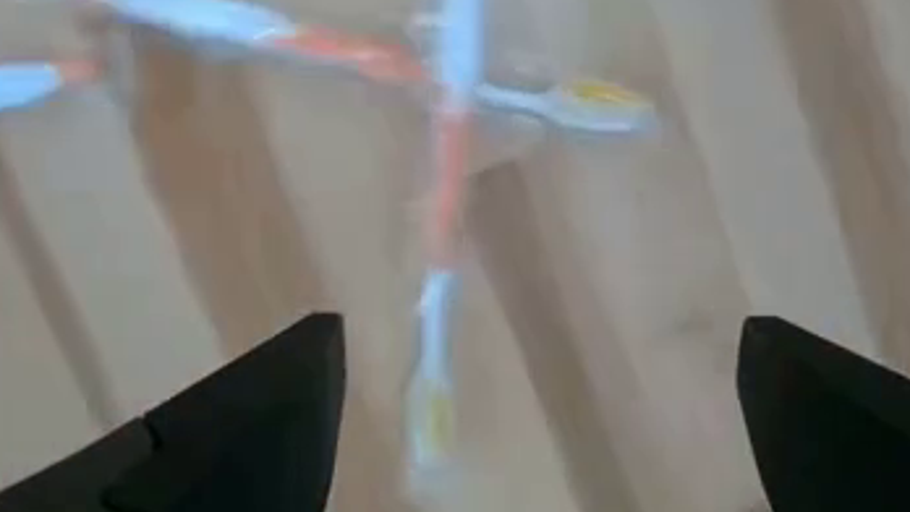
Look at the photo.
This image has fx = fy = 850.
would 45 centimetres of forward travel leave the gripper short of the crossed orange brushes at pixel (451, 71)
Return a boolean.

False

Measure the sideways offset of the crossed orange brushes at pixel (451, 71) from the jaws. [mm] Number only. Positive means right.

-15

